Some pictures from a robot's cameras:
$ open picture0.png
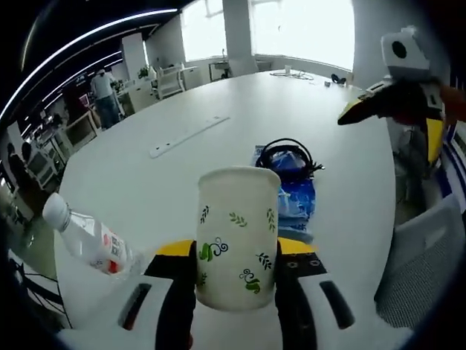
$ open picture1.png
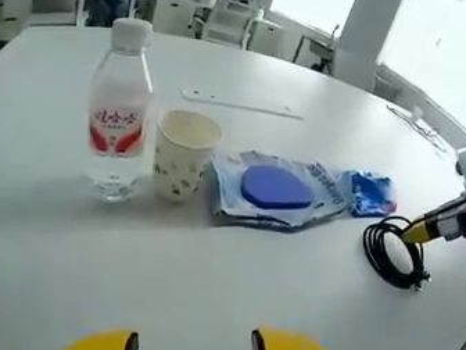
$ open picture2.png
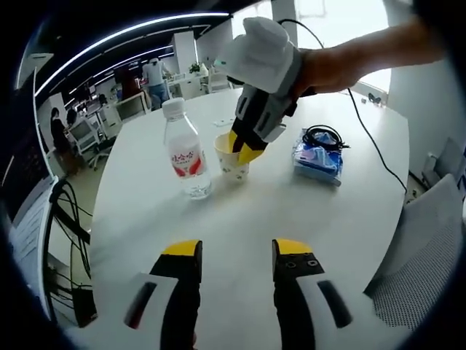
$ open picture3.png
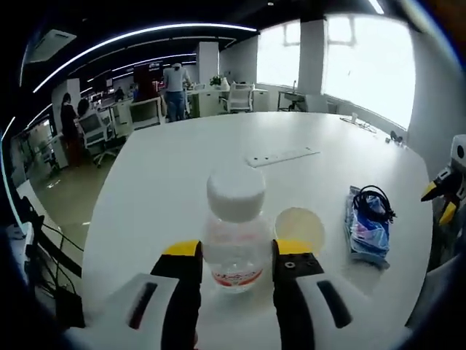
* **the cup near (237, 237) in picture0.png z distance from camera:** 7.3 cm
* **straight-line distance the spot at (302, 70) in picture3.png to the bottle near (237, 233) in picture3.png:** 349.4 cm
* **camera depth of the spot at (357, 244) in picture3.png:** 18.1 cm
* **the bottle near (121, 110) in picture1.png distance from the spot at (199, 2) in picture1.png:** 342.5 cm
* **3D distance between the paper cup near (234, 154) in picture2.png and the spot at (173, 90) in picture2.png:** 328.4 cm
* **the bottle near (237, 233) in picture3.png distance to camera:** 8.1 cm
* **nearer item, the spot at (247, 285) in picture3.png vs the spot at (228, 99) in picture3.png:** The spot at (247, 285) in picture3.png
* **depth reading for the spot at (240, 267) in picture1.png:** 26.8 cm
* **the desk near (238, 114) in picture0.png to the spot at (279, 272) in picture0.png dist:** 53.0 cm
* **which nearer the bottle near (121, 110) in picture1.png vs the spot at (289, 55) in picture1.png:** The bottle near (121, 110) in picture1.png
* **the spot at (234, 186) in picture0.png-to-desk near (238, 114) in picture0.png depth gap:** 44.9 cm
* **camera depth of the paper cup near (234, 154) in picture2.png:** 23.7 cm
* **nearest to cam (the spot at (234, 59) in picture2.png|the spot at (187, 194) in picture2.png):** The spot at (234, 59) in picture2.png
